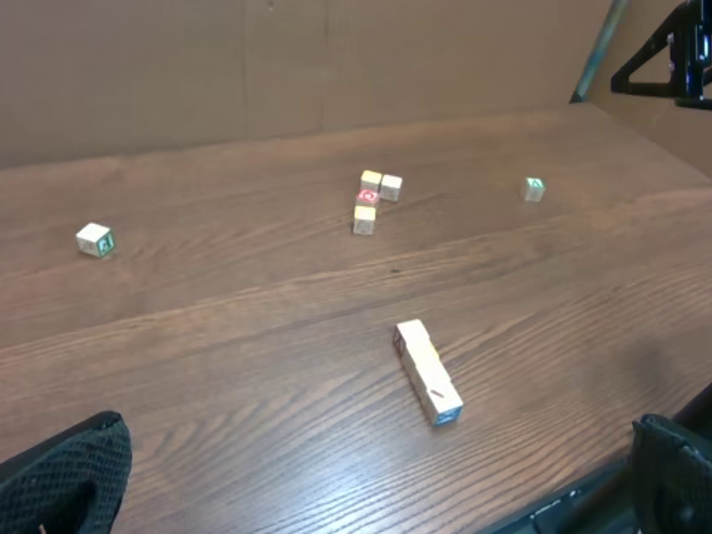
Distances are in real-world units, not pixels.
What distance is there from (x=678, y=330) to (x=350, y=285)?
1.511 feet

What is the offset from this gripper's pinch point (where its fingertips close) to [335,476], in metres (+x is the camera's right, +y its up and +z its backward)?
(-0.021, -0.169, -0.369)

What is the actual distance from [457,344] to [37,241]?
0.567 meters

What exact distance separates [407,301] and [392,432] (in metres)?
0.189

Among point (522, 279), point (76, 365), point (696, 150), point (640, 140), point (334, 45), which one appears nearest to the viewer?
point (76, 365)

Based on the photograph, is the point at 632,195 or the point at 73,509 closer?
the point at 73,509

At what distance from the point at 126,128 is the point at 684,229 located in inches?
38.55

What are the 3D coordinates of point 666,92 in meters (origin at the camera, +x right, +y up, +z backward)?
(0.229, 0.128, -0.344)

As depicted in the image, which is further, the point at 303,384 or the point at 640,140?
the point at 640,140

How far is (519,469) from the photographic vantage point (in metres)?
0.487

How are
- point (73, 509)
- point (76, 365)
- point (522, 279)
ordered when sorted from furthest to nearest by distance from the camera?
point (522, 279) → point (76, 365) → point (73, 509)

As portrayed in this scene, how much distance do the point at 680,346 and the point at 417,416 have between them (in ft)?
1.276

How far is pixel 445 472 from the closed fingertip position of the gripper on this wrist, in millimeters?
428

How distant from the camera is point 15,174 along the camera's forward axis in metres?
0.748

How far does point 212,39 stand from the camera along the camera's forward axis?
0.765 m

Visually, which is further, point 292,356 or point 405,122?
point 405,122

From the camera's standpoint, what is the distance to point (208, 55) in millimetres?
778

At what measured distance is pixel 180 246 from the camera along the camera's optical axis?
671 mm

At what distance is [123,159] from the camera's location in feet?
2.657

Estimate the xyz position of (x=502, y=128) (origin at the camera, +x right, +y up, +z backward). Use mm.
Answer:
(320, 303, -1043)

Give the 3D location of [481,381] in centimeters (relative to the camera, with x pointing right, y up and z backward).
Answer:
(14.7, -13.5, -55.9)

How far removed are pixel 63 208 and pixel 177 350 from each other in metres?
0.323

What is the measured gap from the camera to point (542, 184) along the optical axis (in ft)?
2.729

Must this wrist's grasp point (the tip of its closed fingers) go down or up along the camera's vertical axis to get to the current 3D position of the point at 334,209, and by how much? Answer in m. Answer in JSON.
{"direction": "up", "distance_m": 0.124}

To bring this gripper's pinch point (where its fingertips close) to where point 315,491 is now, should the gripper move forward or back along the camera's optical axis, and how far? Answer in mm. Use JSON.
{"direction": "forward", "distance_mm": 357}

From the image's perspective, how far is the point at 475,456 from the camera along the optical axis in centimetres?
49.3

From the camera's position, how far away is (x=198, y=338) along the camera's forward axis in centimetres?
56.2
